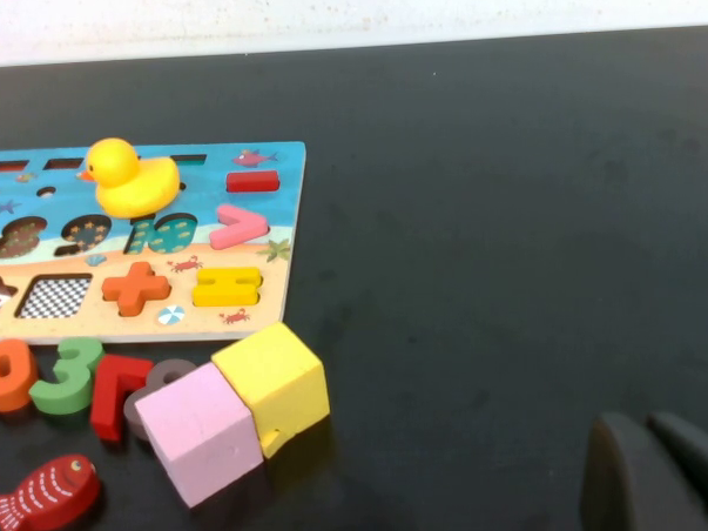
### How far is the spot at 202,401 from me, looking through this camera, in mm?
238

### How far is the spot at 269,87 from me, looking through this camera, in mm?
472

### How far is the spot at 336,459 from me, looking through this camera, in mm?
256

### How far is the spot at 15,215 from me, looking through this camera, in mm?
370

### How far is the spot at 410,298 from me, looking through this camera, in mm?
315

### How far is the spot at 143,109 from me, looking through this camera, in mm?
459

